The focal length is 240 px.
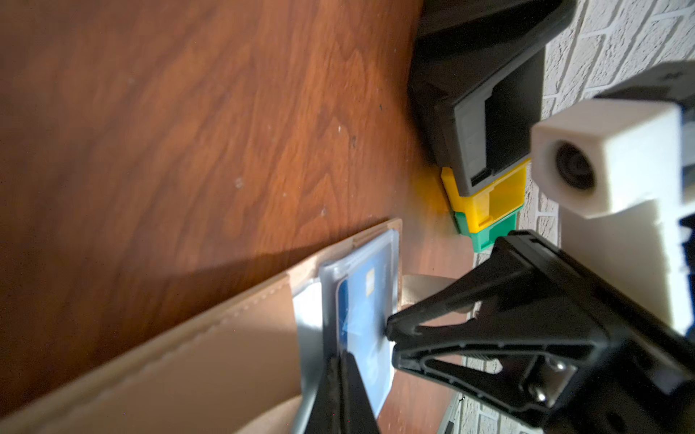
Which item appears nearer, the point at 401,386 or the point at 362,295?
the point at 362,295

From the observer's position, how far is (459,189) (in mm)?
217

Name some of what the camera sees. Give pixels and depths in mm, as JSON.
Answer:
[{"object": "blue credit card", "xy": [366, 312], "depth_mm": 120}]

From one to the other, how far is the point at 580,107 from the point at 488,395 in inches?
5.06

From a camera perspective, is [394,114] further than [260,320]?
Yes

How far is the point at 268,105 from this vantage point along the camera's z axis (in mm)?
71

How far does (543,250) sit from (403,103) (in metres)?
0.119

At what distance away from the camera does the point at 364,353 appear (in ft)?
0.394

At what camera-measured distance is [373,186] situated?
131 millimetres

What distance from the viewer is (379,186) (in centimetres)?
13.6

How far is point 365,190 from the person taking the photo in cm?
12.5

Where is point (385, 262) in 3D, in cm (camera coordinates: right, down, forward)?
(2.5, 2.0, 13.8)

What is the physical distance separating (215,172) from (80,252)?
2.8cm

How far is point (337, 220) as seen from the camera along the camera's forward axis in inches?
4.15

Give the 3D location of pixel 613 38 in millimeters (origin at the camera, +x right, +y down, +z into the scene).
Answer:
(549, -354, 490)

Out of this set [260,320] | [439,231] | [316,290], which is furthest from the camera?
[439,231]

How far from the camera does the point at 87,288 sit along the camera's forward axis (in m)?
0.042

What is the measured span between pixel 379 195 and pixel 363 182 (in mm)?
20
